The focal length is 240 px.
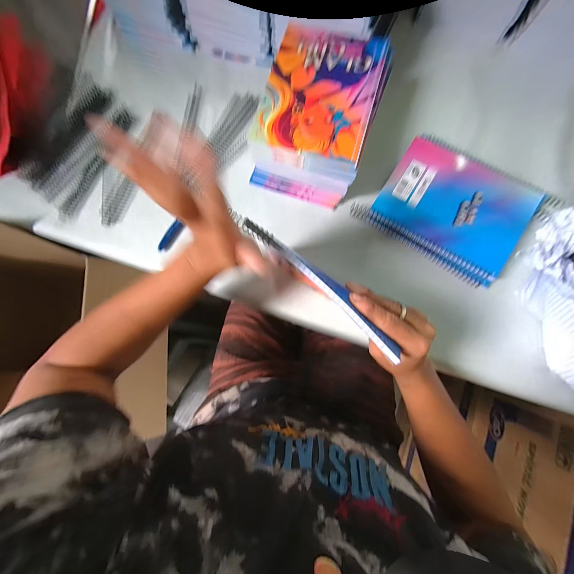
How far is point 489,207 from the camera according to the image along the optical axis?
0.34 m

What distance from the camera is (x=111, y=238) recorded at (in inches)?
16.05

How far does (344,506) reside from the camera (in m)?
0.20

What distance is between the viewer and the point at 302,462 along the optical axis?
21.7 centimetres

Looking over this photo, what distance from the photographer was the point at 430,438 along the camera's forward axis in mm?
275

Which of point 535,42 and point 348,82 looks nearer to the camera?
point 348,82

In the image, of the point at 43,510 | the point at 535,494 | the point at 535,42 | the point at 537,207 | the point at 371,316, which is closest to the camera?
the point at 43,510

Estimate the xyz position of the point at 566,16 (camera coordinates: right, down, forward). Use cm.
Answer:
(41.7, -40.3, 36.1)

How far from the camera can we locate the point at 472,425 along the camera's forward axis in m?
0.63

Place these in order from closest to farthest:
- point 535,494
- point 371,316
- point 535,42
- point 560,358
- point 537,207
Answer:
point 371,316 < point 560,358 < point 537,207 < point 535,42 < point 535,494

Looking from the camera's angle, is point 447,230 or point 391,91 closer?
point 447,230

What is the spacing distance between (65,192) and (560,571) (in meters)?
1.02

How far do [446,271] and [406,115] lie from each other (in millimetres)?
285

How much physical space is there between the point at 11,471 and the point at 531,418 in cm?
77.5

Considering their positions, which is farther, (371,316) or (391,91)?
(391,91)

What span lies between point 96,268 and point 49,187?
0.18 meters

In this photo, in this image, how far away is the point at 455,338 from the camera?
1.152 ft

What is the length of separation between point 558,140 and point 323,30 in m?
0.40

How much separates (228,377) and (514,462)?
0.62 m

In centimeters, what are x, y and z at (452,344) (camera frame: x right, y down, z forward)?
(24.0, 8.4, 35.0)

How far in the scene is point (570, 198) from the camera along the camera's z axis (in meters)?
0.35

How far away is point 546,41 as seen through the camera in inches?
15.25

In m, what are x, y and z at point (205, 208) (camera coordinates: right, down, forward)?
(-0.055, -0.053, 0.162)
